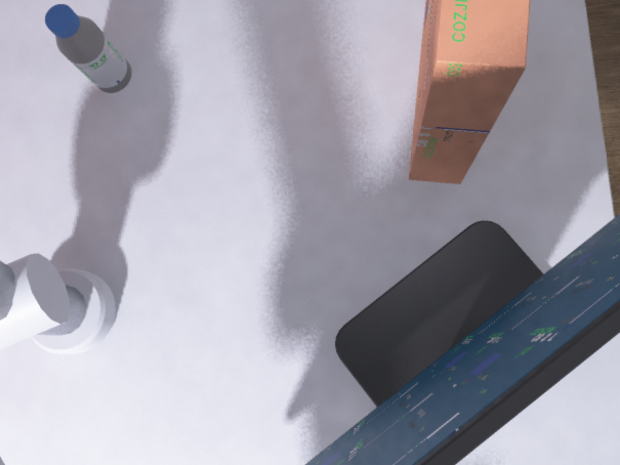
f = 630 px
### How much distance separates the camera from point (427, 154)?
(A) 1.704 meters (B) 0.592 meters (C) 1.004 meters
(B)

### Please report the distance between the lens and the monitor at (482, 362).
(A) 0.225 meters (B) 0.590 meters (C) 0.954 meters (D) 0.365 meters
(D)

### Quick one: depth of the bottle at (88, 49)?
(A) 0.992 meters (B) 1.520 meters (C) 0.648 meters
(C)

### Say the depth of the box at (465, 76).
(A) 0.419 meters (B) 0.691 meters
(A)

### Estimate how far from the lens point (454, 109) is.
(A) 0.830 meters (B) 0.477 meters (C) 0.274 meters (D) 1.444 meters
(B)

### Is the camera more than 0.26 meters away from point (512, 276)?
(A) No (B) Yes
(B)

